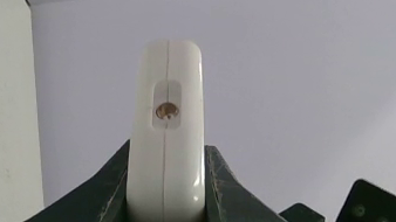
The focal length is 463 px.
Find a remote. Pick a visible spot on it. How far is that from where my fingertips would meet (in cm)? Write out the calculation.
Where the fingertips would meet: at (172, 151), depth: about 14.9 cm
Remote: at (166, 94), depth: about 10.9 cm
Forward = object depth - fingertip depth = 10.9 - 14.9 = -4.0 cm
Right of the fingertips: about 0.0 cm
Down from the fingertips: about -1.8 cm
Straight-line distance = sqrt(forward^2 + right^2 + down^2) = sqrt((-4.0)^2 + 0.0^2 + (-1.8)^2) = 4.4 cm
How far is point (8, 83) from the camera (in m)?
0.728
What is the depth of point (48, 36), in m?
0.974
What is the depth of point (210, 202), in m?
0.095
